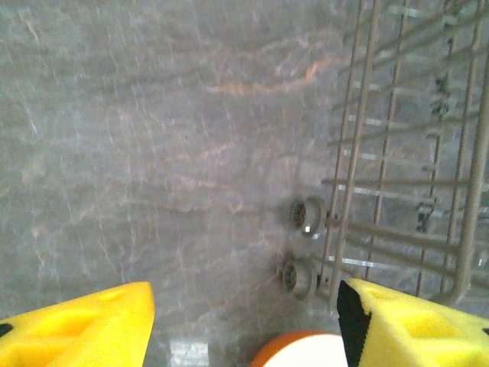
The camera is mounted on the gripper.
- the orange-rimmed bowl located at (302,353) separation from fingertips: 175mm
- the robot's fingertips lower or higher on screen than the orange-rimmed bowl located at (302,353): higher
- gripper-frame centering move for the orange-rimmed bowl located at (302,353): 45mm to the right, 147mm down
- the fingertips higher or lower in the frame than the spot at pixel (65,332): higher
